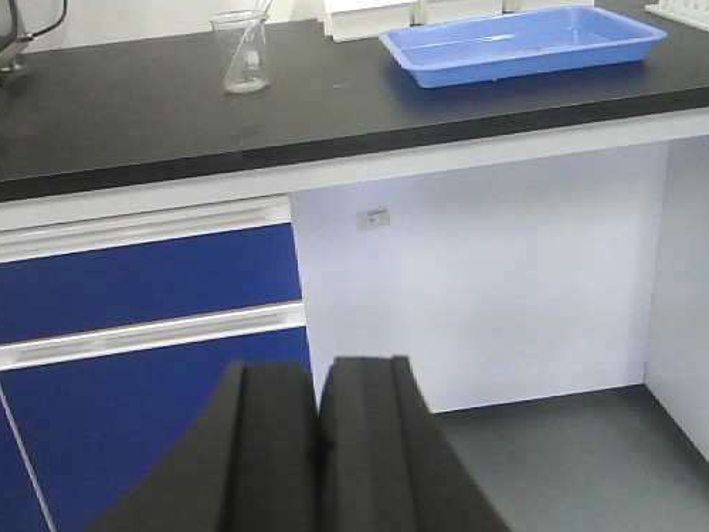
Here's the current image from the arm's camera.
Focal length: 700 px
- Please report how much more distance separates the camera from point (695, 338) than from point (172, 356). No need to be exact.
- about 0.38 m
